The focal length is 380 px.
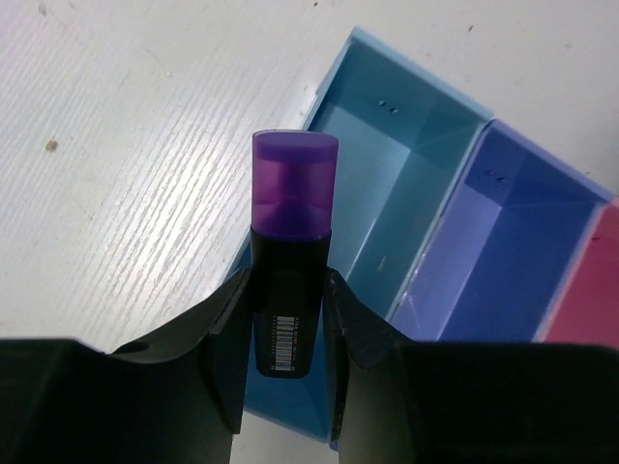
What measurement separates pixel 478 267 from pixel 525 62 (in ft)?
0.468

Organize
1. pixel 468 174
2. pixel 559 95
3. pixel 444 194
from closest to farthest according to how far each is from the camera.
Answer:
1. pixel 444 194
2. pixel 468 174
3. pixel 559 95

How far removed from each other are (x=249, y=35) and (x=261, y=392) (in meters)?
0.197

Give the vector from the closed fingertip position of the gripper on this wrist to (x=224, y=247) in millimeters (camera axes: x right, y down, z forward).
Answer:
(-41, -9, 76)

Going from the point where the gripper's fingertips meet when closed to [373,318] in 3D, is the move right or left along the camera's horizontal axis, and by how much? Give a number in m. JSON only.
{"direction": "right", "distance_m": 0.023}

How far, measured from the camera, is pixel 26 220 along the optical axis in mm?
208

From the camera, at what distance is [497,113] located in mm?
252

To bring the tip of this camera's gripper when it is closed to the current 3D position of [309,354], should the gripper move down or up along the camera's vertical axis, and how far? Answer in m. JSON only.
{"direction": "down", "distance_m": 0.032}

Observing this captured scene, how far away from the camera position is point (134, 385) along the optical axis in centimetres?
4.7

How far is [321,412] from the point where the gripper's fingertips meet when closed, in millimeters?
73

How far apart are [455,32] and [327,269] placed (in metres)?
0.200

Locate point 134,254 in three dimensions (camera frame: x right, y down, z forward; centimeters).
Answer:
(-9.6, 1.1, 21.8)

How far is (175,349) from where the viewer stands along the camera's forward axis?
72 millimetres

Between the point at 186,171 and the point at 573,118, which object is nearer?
the point at 186,171

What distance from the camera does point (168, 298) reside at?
8.73 inches

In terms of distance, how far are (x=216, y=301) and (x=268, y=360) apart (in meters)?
0.057

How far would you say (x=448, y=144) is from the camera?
0.191 m

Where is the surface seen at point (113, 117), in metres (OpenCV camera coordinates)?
(-0.106, -0.067, 0.213)

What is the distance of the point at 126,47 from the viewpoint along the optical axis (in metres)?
0.212

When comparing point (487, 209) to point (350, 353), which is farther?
point (487, 209)

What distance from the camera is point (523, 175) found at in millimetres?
197

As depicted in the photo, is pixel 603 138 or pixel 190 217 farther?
pixel 603 138

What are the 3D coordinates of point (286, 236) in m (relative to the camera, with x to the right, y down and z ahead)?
(-0.005, 0.000, 0.127)

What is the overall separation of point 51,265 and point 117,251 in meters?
0.036

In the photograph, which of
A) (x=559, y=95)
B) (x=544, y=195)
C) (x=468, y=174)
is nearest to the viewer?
(x=544, y=195)

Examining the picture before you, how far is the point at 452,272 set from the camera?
0.247 metres

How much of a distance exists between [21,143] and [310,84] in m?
0.166
